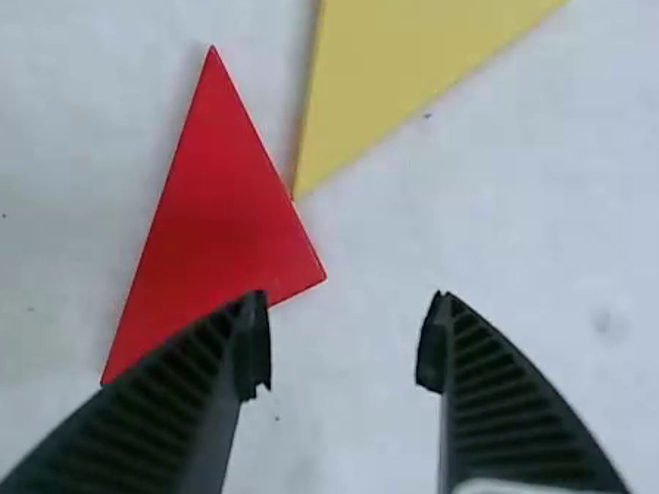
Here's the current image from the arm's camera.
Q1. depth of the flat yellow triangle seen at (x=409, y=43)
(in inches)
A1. Around 6.8 in.

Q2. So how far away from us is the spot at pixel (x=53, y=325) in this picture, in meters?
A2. It's about 0.184 m away.

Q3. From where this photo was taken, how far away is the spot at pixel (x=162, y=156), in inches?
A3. The depth is 7.0 in.

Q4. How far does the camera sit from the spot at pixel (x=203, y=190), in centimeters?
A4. Roughly 17.4 cm.

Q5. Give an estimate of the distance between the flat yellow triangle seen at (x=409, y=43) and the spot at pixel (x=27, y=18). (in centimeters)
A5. I'd say 10.0 cm.

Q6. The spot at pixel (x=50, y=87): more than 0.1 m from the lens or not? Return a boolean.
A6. True

